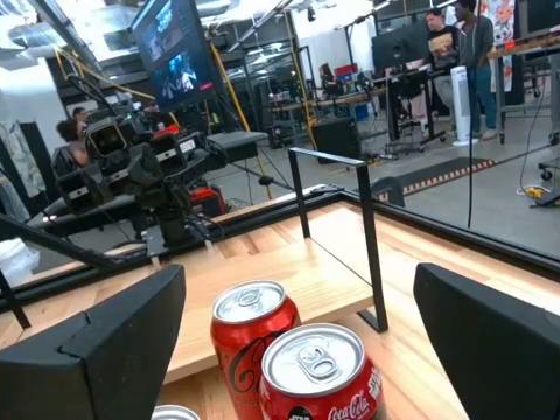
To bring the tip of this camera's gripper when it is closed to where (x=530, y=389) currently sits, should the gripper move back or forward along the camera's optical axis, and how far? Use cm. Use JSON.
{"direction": "back", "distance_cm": 4.2}

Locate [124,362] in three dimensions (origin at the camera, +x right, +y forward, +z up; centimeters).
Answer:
(-2.9, 7.0, -2.9)

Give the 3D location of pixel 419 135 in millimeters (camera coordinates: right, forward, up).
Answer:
(1648, 4502, 876)

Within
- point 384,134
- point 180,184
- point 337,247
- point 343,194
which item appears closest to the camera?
point 337,247

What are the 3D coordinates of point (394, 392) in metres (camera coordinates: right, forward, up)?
(0.095, 0.311, -0.151)

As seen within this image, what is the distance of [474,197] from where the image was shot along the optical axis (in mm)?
2830

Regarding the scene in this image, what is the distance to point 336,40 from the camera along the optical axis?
14.900 feet

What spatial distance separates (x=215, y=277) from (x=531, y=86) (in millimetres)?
4698

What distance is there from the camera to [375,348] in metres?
0.367

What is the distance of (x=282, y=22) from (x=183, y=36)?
3726 mm

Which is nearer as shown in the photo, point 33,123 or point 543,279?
point 543,279

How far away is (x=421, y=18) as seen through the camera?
4114 millimetres

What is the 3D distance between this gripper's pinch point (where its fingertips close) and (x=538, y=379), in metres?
0.058

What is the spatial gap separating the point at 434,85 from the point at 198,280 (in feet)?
15.011

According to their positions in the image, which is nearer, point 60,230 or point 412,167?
point 60,230

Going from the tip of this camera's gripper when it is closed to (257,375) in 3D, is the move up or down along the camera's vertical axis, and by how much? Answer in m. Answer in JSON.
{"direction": "down", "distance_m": 0.094}

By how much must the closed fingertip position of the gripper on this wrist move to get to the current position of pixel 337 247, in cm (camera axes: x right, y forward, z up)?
(8.4, 49.9, -4.2)

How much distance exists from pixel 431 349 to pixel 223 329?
20.5 centimetres

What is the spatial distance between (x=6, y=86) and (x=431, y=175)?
4.465m

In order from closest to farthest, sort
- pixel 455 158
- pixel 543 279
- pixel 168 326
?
1. pixel 168 326
2. pixel 543 279
3. pixel 455 158

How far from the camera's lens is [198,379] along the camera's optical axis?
0.380m

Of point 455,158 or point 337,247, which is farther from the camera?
point 455,158

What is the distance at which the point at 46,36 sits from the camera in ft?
12.894

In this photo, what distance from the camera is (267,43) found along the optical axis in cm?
443.3

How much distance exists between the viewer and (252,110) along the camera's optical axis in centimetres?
451.0

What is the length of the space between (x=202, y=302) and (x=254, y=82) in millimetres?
4336

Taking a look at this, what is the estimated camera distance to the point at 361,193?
14.14 inches
